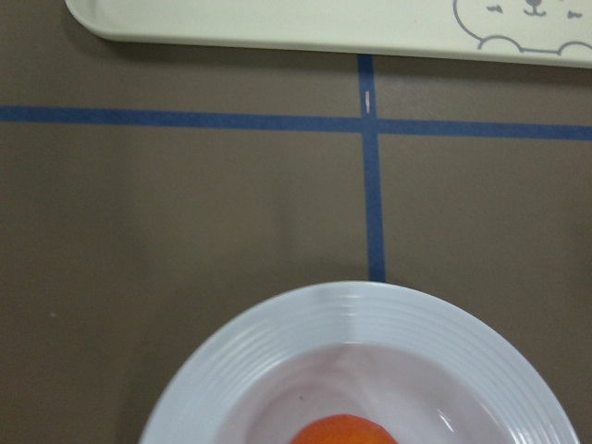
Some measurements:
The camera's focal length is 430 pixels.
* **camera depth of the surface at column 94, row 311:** 9.2 inches
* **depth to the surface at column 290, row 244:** 9.8 inches
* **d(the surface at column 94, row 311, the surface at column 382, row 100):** 8.3 inches
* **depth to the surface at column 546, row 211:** 10.3 inches
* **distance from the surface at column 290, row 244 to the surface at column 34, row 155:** 6.3 inches
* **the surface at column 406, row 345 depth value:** 8.1 inches
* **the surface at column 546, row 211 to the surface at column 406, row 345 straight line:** 5.2 inches
